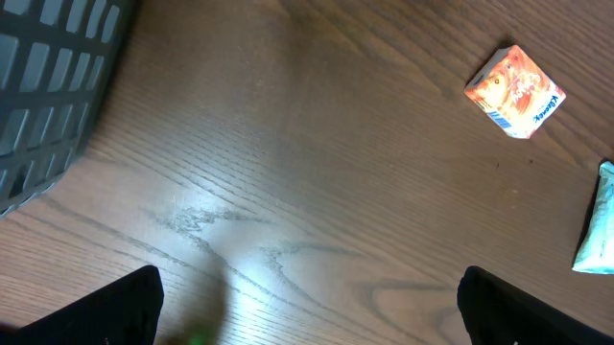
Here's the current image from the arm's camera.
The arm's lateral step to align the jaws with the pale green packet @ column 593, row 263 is 34.0cm right.
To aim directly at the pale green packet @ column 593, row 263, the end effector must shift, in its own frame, down.
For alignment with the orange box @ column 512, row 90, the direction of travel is right.
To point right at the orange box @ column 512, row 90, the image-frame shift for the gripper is up.
